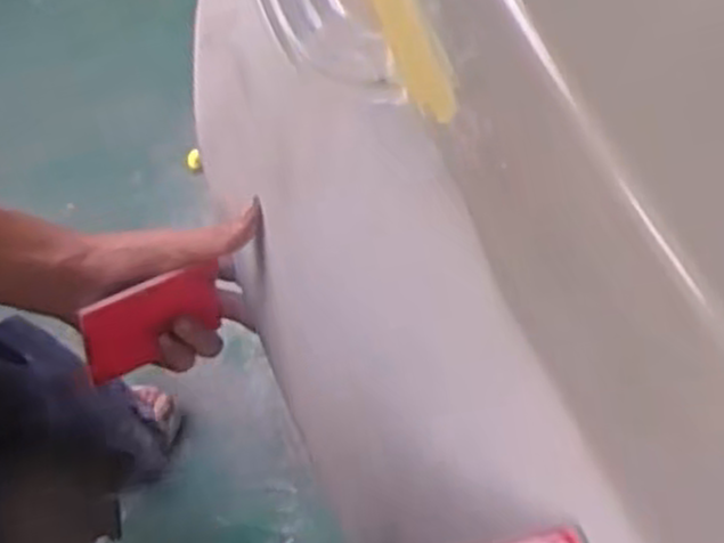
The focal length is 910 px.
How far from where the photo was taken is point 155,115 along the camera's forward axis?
5.251 ft

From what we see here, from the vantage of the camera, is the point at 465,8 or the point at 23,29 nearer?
the point at 465,8

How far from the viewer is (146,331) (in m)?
0.58

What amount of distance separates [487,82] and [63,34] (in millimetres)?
1462

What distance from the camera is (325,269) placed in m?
0.56

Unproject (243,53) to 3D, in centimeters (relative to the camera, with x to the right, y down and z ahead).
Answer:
(-7.3, -13.5, 56.4)

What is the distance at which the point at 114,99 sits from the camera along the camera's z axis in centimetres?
161.1

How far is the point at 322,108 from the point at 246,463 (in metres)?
1.02

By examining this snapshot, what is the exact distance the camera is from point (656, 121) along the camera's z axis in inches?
23.97

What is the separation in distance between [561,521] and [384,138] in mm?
211

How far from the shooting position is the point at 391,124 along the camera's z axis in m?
0.47

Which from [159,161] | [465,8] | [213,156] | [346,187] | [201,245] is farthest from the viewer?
[159,161]

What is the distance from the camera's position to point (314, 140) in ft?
1.73

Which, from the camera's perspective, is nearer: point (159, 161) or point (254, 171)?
point (254, 171)

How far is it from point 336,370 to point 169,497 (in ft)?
3.17

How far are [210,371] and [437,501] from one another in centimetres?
105.2

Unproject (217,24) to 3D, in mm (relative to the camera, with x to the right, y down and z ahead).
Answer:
(-95, -161, 595)

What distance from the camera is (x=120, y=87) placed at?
161.5 centimetres

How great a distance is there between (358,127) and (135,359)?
227 mm

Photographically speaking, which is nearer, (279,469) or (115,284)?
(115,284)

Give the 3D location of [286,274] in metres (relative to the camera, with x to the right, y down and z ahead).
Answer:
(-0.049, 0.002, 0.587)

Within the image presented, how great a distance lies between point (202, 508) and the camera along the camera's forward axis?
141.8 centimetres

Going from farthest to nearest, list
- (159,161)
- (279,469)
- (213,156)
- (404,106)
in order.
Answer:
1. (159,161)
2. (279,469)
3. (213,156)
4. (404,106)
